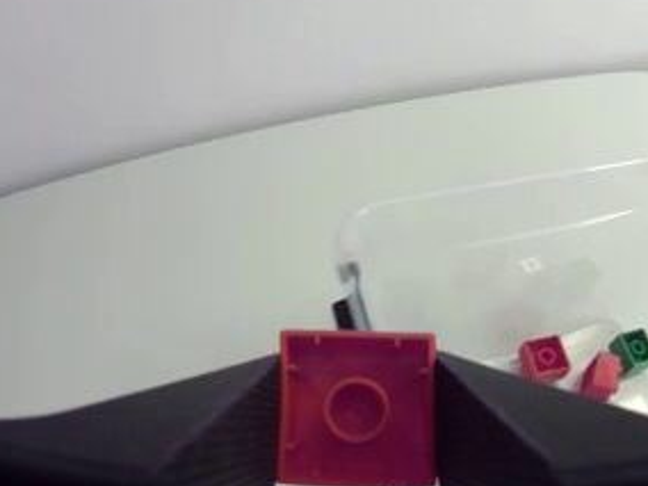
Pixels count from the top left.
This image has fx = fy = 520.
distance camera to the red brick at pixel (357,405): 10 cm
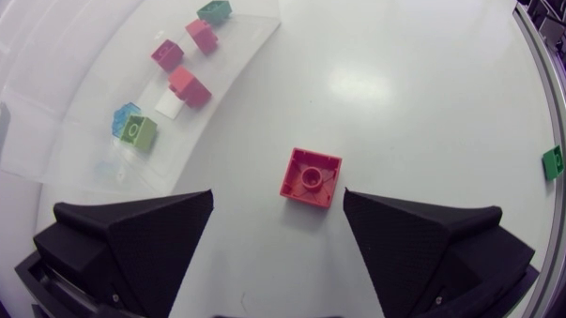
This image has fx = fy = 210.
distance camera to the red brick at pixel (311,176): 13 cm
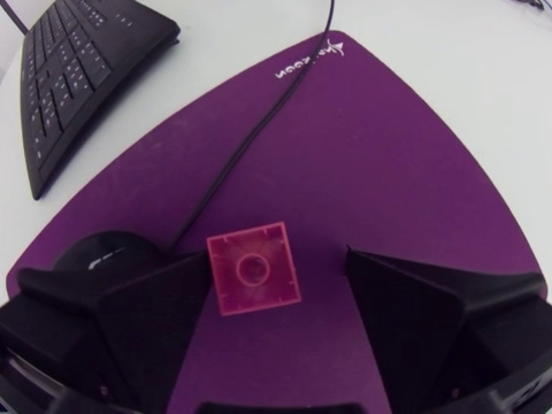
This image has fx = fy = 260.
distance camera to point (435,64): 14 cm
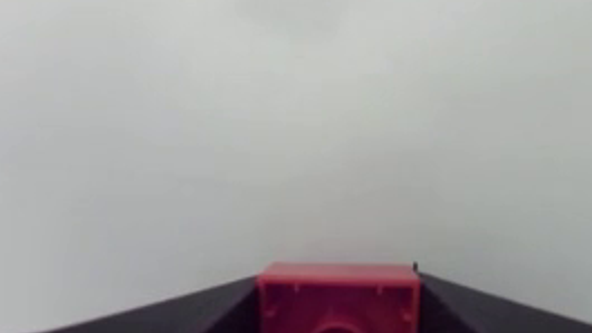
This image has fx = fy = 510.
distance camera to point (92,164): 14 cm
